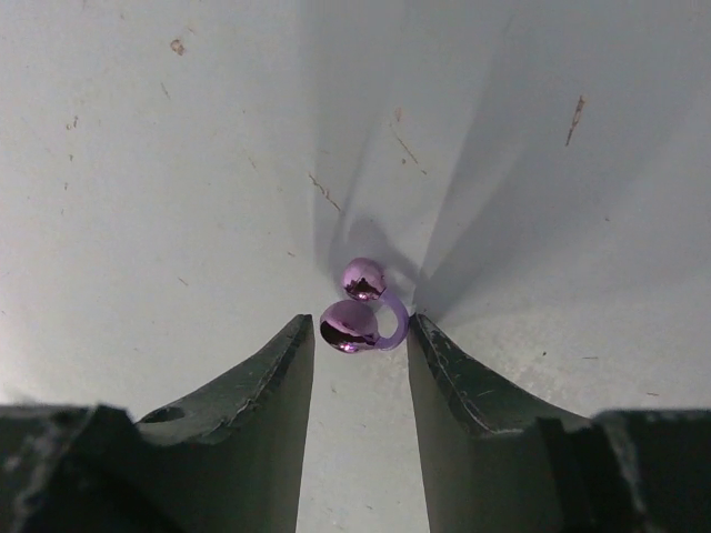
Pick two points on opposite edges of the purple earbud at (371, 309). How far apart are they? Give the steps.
Real span ≈ 2.3 cm
Edge pixels: (350, 352), (385, 284)
Span in pixels = √((385 - 350)² + (352 - 284)²) = 76 px
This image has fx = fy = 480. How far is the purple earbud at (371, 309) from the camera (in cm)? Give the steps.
Distance from the camera = focal length × real span / span in pixels = 480 × 2.3 / 76 = 14.5 cm
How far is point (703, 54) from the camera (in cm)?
8.8
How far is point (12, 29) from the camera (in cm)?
15.0
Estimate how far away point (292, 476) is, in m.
0.104
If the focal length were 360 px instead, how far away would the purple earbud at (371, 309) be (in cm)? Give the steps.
Distance from the camera = focal length × real span / span in pixels = 360 × 2.3 / 76 = 10.9 cm
